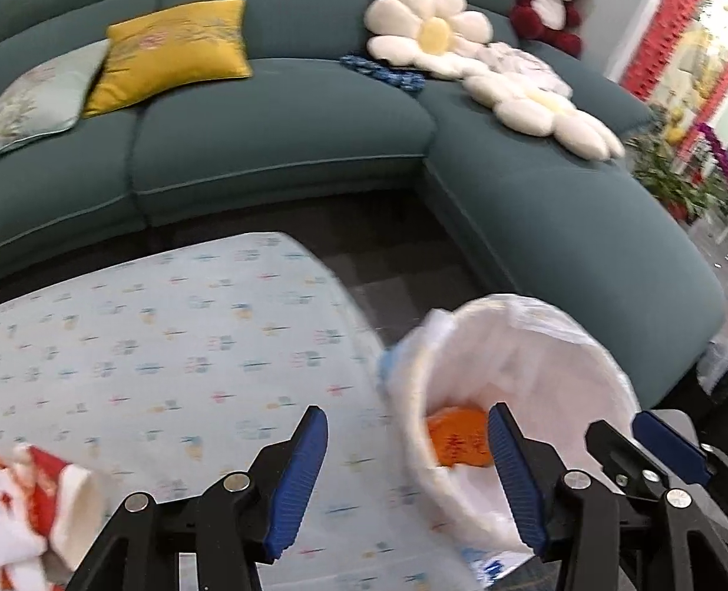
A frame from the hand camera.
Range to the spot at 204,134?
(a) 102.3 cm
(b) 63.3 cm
b
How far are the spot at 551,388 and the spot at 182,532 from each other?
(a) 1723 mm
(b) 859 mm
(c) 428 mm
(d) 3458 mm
c
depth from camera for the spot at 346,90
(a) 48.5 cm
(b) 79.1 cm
b
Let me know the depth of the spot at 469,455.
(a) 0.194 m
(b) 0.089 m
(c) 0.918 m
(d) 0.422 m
d
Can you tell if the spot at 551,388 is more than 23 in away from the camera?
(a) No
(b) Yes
a
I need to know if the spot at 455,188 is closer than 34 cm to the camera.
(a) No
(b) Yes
a
